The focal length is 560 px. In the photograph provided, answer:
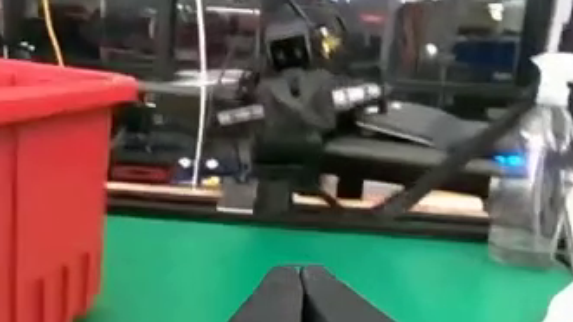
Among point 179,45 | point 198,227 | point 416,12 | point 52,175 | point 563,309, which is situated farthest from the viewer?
point 416,12

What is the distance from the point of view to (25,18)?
348.5 cm

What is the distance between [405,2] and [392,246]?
319.1 cm

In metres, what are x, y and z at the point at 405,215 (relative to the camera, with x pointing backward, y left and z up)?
(-0.833, -0.171, -0.080)

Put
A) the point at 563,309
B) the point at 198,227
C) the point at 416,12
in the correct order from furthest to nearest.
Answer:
the point at 416,12, the point at 198,227, the point at 563,309

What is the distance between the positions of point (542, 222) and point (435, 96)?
3137mm

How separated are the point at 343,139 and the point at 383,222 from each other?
34.7cm

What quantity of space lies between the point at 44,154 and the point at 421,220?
58.2 cm

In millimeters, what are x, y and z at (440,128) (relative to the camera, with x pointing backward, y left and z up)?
(-1212, -317, 65)

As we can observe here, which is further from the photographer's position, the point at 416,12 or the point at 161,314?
the point at 416,12

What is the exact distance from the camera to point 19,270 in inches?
14.34

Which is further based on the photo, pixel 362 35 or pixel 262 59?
pixel 362 35

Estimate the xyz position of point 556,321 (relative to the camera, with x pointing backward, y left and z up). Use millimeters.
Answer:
(-540, -251, -151)

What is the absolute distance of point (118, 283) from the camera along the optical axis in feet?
1.82

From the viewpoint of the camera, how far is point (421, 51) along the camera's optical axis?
3.70 meters

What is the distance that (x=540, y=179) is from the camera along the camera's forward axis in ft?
2.33

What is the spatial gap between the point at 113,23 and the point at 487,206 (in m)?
3.09

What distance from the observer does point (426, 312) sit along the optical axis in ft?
1.87

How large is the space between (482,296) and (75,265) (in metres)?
0.42

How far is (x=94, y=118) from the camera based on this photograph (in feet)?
1.39

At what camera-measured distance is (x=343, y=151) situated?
3.496ft

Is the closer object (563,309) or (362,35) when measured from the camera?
(563,309)

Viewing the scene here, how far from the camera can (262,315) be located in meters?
0.08
